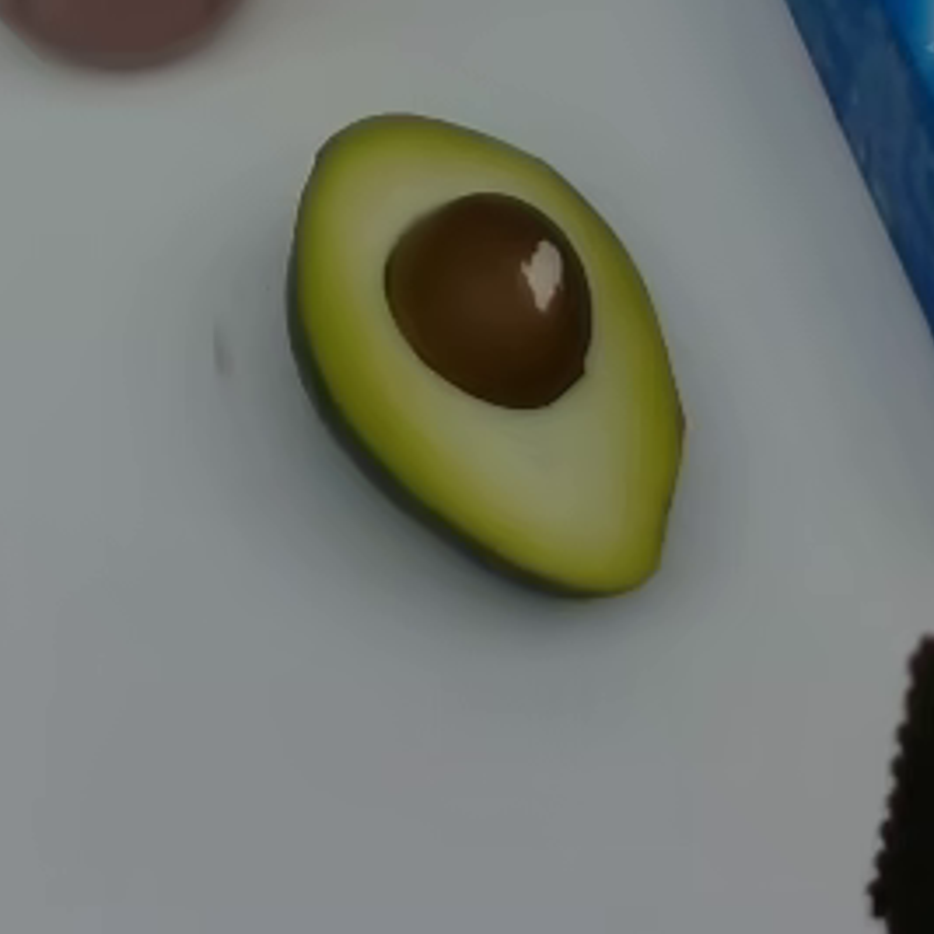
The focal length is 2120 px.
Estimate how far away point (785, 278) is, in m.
0.40
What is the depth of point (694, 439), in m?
0.38
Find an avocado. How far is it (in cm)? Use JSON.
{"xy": [480, 351], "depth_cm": 34.7}
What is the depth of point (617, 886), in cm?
34.0
